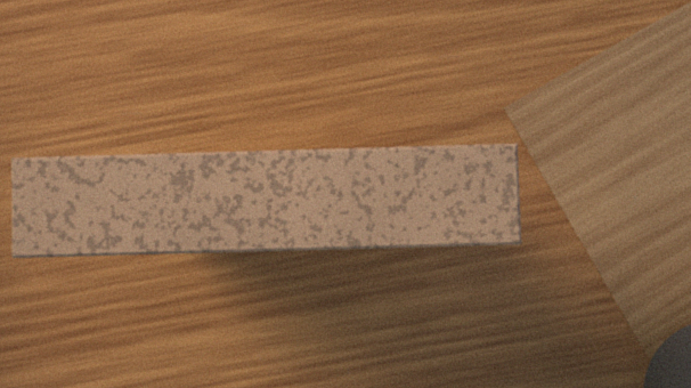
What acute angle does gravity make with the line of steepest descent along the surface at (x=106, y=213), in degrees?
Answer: Around 90°.
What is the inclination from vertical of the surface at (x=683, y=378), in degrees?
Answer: Around 9°.
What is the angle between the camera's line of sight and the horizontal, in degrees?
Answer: Around 89°.
